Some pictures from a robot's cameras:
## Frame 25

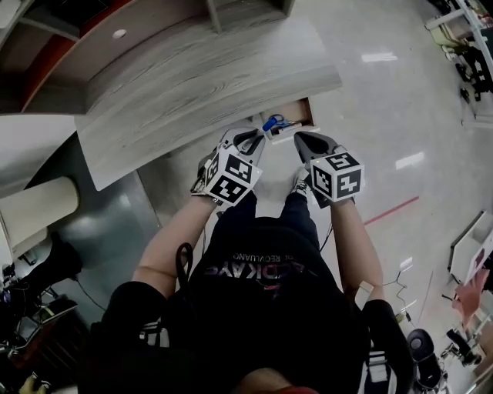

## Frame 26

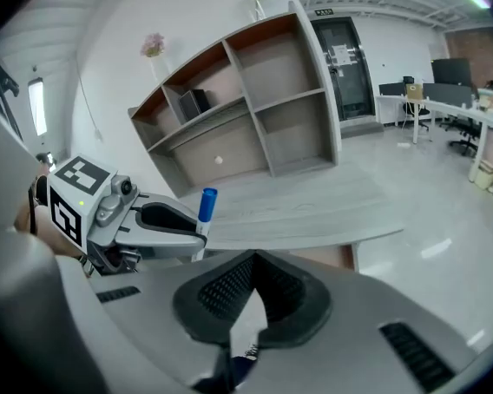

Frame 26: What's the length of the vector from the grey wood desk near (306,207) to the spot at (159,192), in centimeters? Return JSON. {"estimate_cm": 104.7}
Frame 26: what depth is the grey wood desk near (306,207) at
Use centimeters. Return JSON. {"estimate_cm": 34.4}
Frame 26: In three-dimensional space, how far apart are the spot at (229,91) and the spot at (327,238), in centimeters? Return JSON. {"estimate_cm": 58.5}
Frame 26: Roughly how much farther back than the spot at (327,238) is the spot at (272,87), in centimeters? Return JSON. {"estimate_cm": 11.6}
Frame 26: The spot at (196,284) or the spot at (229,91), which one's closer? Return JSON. {"estimate": "spot at (196,284)"}
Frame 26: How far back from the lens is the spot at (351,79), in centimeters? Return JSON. {"estimate_cm": 122.3}
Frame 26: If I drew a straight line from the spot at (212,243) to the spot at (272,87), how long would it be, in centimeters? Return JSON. {"estimate_cm": 55.7}
